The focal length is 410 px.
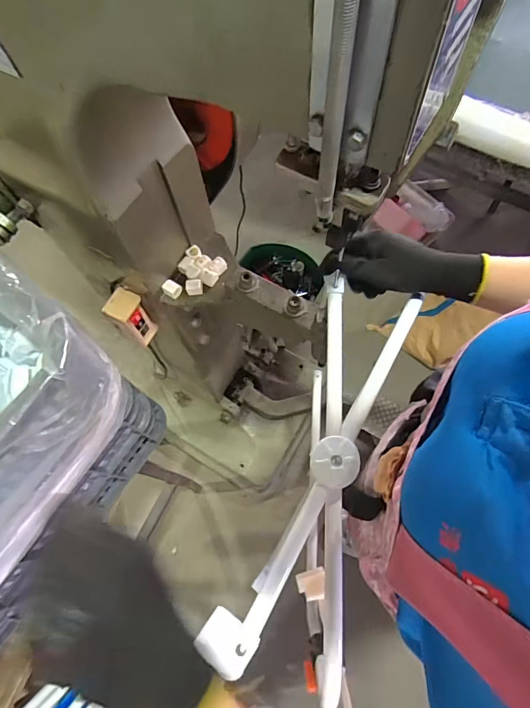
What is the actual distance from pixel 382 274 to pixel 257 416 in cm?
99.7

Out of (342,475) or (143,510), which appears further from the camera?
(143,510)

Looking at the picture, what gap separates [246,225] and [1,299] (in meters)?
1.532

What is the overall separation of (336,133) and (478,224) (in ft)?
6.449

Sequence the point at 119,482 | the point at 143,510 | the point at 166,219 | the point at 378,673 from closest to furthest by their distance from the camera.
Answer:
the point at 166,219 → the point at 119,482 → the point at 143,510 → the point at 378,673

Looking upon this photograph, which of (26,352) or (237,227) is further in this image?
(237,227)

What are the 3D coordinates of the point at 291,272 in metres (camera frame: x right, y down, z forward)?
(0.048, -0.145, 0.730)

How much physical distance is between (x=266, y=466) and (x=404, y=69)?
127.4 centimetres

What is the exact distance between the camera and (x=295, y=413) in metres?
1.345

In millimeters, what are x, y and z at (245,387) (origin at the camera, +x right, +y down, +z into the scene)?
(-60, 104, 1328)

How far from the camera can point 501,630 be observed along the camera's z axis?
18.9 cm

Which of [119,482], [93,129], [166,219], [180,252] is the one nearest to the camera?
[93,129]

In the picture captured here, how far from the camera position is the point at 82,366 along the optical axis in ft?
1.489

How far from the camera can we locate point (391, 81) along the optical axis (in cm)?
19.9

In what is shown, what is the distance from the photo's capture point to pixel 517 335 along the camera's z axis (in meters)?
0.264

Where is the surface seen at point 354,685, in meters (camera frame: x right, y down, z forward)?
(0.369, 1.357, 1.740)

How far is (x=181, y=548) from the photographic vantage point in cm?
137.5

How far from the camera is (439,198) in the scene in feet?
5.468

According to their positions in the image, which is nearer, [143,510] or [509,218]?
[143,510]

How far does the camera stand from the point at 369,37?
0.182 metres

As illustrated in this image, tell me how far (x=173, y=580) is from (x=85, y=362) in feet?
3.704

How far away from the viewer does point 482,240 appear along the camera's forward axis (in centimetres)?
193.4

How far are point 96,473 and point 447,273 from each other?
0.572 meters
